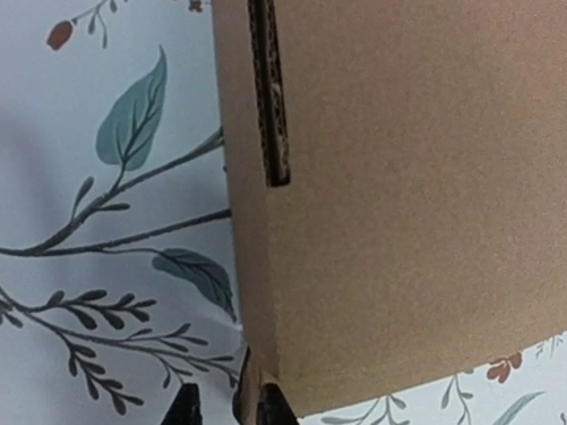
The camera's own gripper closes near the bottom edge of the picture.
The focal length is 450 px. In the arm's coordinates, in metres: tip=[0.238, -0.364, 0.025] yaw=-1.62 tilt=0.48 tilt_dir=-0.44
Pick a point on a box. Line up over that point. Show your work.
Box: pixel (431, 127)
Spot straight below the gripper: (215, 366)
Gap right in the picture ≈ 0.041 m
Gap up in the picture ≈ 0.062 m
Picture right, in the arm's axes = (cos(yaw), sin(yaw)) = (cos(-1.62), sin(-1.62)) = (-0.049, -0.999)
Picture up, in the arm's axes = (-sin(yaw), cos(yaw)) = (0.999, -0.049)
Move = gap right · picture right + gap up · picture up = 0.041 · (-0.049, -0.999) + 0.062 · (0.999, -0.049) = (0.060, -0.044) m
New position = tip + move = (0.238, -0.364) + (0.060, -0.044) = (0.298, -0.408) m
Length of the move = √(0.060² + (-0.044)²) = 0.074 m
Already lined up (within 0.02 m)? 0.074 ≥ 0.02, so no
